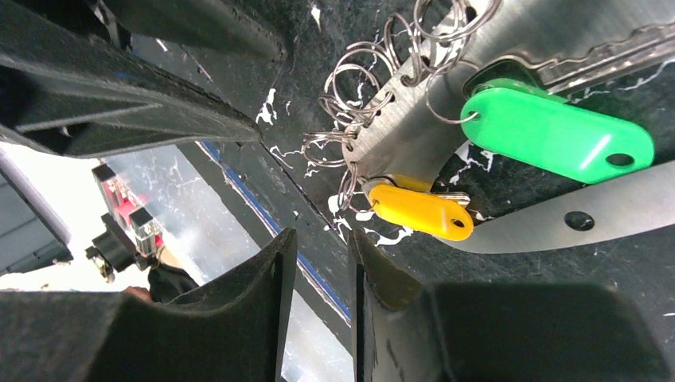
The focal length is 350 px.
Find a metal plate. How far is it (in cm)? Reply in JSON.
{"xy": [629, 206], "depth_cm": 9.7}
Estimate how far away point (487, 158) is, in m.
0.120
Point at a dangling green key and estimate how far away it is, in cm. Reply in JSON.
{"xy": [579, 143], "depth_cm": 9.1}
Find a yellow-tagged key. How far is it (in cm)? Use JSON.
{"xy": [420, 211], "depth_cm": 14.7}
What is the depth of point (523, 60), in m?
0.094
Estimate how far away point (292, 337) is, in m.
0.427
